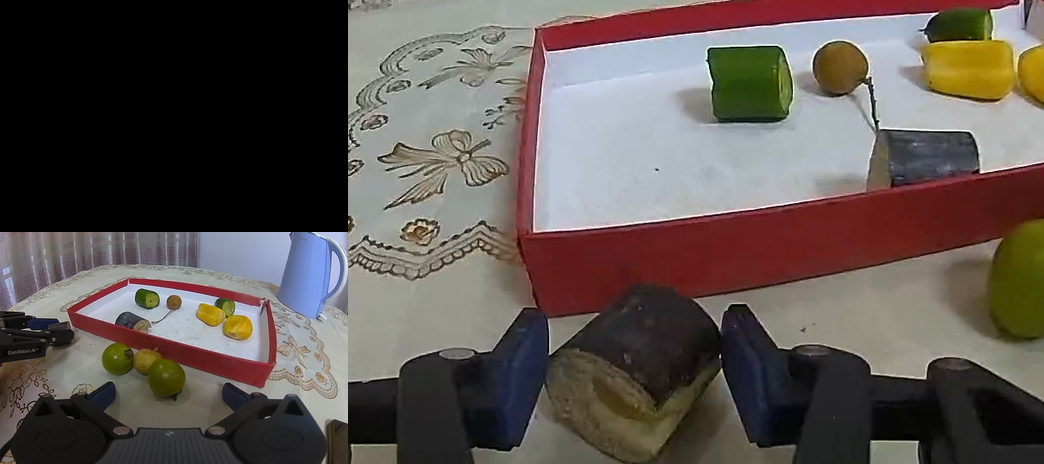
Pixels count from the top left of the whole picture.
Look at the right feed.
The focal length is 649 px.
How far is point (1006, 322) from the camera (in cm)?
16.3
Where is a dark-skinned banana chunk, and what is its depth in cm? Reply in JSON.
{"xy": [635, 380], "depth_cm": 12.8}
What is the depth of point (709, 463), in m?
0.148
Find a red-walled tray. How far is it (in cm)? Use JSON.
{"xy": [857, 228], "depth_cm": 19.1}
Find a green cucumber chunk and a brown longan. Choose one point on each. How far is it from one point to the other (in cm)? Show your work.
Green cucumber chunk: pixel (747, 83), depth ≈ 27.7 cm
Brown longan: pixel (840, 66), depth ≈ 29.7 cm
Offset in the image plane ≈ 5.1 cm
Depth offset = 29.7 - 27.7 = 2.0 cm
Total distance = sqrt(offset in the image plane^2 + depth offset^2) = sqrt(5.1^2 + 2.0^2) = 5.5 cm
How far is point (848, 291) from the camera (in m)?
0.196
